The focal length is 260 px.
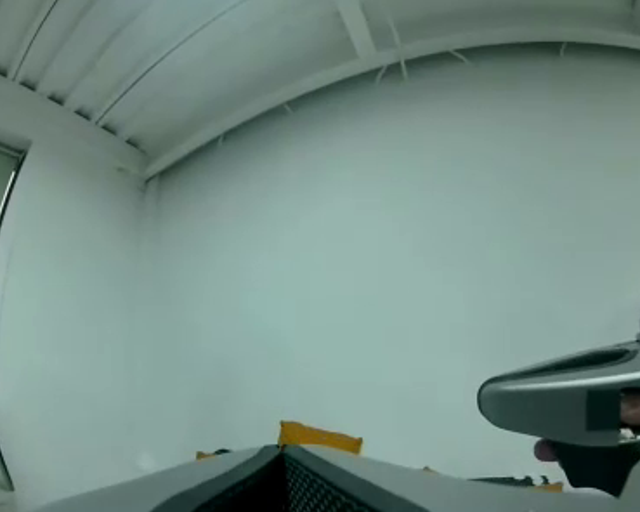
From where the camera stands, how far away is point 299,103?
169.6 cm

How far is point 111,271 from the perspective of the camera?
1.377 m

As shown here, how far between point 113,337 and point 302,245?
4.259 feet

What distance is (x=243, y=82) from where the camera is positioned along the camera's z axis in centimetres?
150.5

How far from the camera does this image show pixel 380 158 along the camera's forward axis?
4.490 feet

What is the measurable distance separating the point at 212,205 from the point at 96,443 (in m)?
1.650

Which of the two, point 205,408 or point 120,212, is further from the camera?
point 120,212

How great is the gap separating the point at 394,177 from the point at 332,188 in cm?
30.9

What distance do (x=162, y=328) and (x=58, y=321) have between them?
618 millimetres

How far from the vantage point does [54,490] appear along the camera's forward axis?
568 millimetres

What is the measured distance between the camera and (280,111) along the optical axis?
1.720 m

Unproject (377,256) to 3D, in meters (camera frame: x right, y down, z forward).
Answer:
(0.253, -0.003, 1.187)

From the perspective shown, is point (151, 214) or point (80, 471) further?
point (151, 214)

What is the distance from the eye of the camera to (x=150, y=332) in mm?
1381

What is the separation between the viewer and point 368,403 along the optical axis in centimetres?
95.2

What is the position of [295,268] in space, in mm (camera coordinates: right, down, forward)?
(-116, 57, 1271)

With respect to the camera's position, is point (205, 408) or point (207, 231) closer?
point (205, 408)

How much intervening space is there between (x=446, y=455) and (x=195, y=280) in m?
1.528

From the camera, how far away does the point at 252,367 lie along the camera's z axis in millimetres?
1138

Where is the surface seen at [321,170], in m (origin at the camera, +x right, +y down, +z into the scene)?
(0.015, -0.457, 1.441)

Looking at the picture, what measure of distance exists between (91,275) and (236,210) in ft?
3.241
